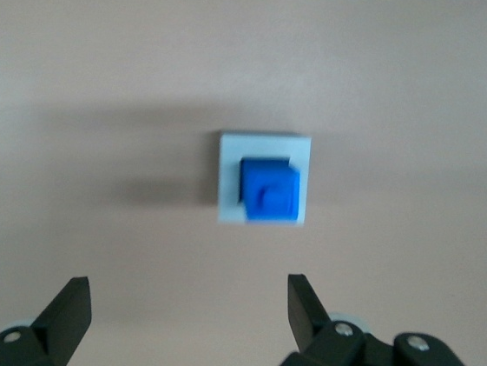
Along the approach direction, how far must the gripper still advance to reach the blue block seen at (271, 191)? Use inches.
6.4 in

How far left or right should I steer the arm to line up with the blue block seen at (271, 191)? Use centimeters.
right 6.4 cm

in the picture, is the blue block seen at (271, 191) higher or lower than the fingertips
higher

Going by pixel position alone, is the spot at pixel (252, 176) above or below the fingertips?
above

